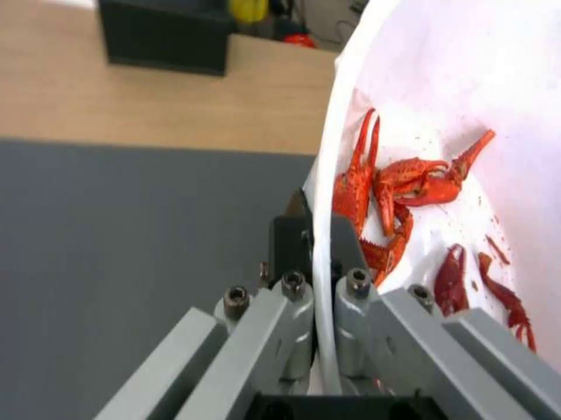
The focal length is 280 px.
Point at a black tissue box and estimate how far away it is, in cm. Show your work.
Position in the image: (162, 34)
Endpoints: (104, 37), (227, 37)
Size in the image = 227 - 104 = 123 px
True size ≈ 19.1 cm
Depth = focal length * true size / size in the image = 280 * 19.1 / 123 = 43.5 cm
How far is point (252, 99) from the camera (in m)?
0.554
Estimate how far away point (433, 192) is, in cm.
20.5
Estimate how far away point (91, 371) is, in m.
0.293
